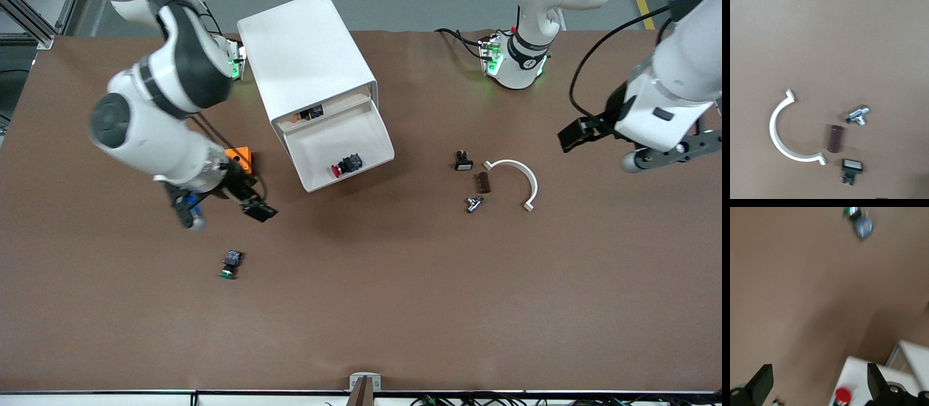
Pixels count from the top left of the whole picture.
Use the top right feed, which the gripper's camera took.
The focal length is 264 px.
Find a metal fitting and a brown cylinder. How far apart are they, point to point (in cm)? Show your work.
Metal fitting: pixel (857, 114), depth ≈ 60.0 cm
Brown cylinder: pixel (834, 138), depth ≈ 61.6 cm
Offset in the image plane ≈ 7.5 cm
Depth offset = 61.6 - 60.0 = 1.6 cm
Distance = √(offset in the image plane² + depth offset²) = √(7.5² + 1.6²) = 7.7 cm
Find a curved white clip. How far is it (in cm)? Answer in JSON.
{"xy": [773, 129], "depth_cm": 63.1}
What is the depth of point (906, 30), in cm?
56.0
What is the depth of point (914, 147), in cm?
62.8
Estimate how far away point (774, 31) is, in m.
0.585
